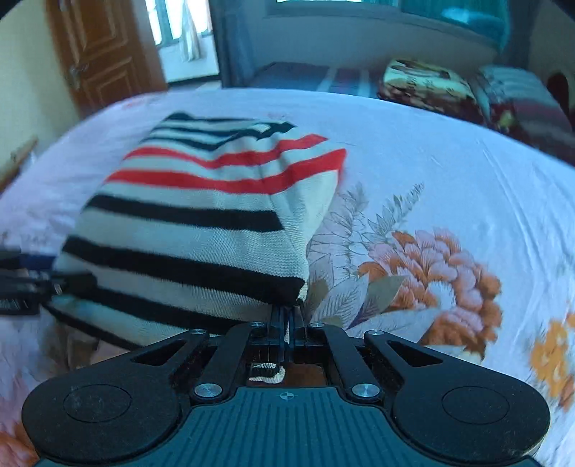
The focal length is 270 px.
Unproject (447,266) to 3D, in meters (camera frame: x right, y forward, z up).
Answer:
(0.131, 0.192, -0.016)

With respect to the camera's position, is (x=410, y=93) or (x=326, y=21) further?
(x=326, y=21)

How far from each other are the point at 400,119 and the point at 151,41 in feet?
7.872

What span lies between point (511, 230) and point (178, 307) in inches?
12.06

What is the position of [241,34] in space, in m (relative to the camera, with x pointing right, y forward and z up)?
(-0.306, 1.280, 1.363)

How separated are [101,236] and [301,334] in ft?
0.535

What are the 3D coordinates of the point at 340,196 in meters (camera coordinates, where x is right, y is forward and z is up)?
(0.049, 0.249, 0.049)

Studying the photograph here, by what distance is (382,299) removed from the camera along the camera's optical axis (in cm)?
18.0

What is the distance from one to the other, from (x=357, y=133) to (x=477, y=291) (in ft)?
0.811

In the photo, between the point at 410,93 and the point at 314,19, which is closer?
the point at 410,93

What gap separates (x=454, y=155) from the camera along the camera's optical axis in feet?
0.941

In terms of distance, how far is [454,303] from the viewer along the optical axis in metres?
0.172

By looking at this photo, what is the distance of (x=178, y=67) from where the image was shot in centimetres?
267.9

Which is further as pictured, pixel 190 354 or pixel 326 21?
pixel 326 21

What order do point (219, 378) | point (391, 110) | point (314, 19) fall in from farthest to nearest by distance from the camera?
point (314, 19)
point (391, 110)
point (219, 378)

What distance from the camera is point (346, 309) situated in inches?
7.01

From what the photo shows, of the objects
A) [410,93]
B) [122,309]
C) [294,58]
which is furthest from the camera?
[294,58]

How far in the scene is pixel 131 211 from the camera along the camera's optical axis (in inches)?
6.77

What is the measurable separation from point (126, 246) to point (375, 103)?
43.0cm

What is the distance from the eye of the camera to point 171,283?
14.7 cm

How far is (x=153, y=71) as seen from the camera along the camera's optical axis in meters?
1.719

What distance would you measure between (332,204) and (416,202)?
3.37 inches

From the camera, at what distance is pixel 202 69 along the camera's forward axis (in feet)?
8.989
